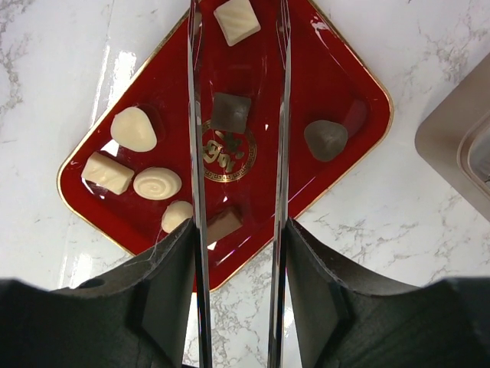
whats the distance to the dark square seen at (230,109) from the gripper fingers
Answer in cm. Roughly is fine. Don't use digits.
ten centimetres
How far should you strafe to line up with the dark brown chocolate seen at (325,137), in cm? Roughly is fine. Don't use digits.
right seven centimetres
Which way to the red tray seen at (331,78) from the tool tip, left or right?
right
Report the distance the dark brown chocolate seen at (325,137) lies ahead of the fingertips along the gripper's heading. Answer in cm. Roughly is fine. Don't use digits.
nine centimetres
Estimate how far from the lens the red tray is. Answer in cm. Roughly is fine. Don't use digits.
twenty-three centimetres
